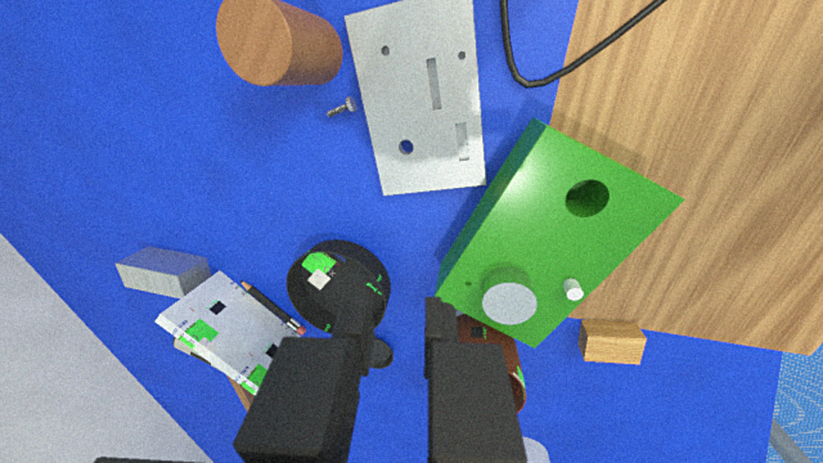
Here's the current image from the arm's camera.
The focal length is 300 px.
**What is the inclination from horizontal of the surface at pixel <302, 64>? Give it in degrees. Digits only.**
90

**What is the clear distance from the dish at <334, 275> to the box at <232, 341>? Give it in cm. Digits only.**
6.3

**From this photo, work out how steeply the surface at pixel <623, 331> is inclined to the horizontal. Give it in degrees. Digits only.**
89

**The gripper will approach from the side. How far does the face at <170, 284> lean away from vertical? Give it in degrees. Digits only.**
90

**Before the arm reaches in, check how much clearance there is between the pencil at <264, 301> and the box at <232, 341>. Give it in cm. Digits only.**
0.9

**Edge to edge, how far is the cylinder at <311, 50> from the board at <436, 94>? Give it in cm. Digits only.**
1.0

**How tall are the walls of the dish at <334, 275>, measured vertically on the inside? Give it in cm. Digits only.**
2.6

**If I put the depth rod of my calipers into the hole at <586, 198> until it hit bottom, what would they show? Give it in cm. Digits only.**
3.4

